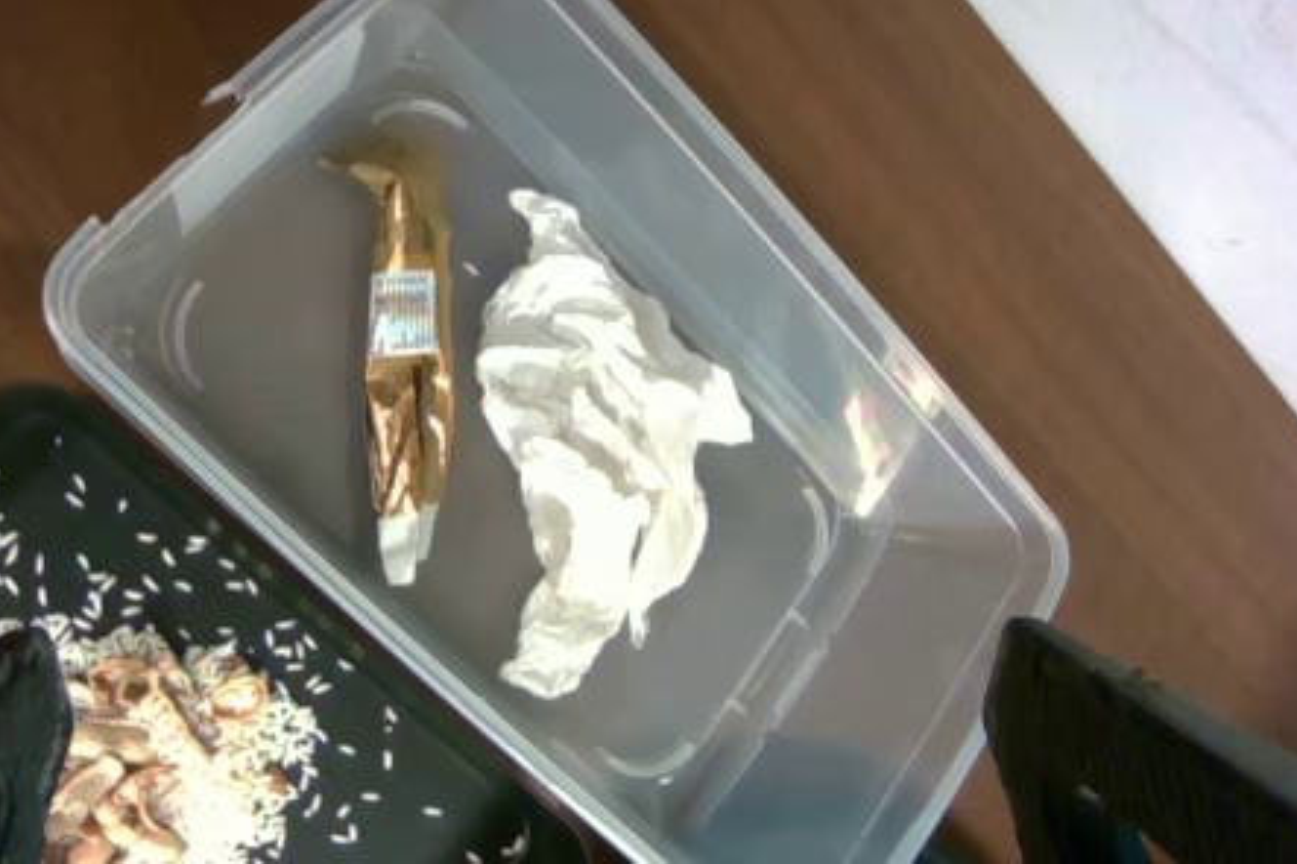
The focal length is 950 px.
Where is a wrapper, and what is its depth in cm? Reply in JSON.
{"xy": [408, 367], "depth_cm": 34.0}
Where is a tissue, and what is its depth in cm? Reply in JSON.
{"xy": [592, 443], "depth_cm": 35.5}
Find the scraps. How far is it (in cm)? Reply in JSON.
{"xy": [168, 719], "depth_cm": 32.5}
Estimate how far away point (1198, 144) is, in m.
0.477
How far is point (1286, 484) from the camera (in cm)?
55.2
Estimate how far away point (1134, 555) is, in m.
0.505
